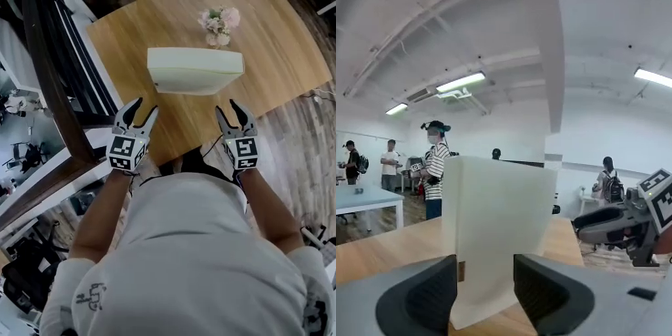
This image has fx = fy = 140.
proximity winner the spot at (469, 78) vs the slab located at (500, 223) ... the slab located at (500, 223)
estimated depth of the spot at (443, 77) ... 3.06m
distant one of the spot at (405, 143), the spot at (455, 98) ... the spot at (405, 143)
